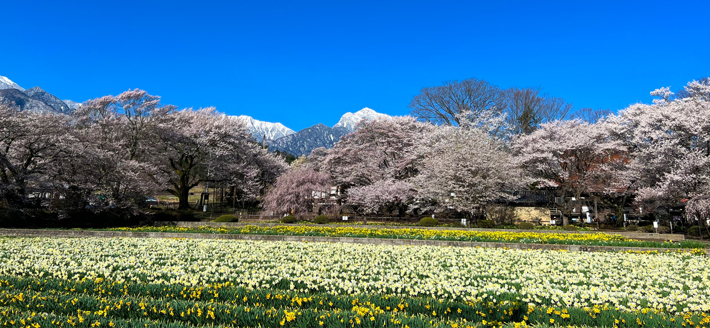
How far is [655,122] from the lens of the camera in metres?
25.3

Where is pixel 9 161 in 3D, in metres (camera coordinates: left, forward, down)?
(17.73, 22.38, -0.13)

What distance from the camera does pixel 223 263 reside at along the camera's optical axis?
10078mm

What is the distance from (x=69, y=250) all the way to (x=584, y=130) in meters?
33.1

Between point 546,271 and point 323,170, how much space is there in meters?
28.5

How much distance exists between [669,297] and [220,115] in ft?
141

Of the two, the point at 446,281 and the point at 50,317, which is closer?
the point at 50,317

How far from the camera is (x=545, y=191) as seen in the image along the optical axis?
108 feet

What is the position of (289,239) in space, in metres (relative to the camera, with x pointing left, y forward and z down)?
(2.55, 16.94, 2.91)

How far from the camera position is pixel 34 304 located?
232 inches

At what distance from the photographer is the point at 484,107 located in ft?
139

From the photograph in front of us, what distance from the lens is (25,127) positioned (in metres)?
23.0

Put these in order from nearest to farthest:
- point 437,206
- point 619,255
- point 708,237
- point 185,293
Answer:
point 185,293, point 619,255, point 708,237, point 437,206

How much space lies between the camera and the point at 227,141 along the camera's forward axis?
38656 mm

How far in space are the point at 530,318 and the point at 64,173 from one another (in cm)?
2844

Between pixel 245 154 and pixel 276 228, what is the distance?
20.2m

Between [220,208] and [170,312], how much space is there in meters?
36.3

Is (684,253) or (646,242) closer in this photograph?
(684,253)

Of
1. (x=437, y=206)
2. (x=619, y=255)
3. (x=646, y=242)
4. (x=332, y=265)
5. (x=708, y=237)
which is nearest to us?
(x=332, y=265)

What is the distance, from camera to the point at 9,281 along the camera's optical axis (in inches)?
308

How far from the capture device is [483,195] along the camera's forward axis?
27031mm

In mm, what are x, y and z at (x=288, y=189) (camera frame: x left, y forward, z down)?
(4856, 31953, 1898)
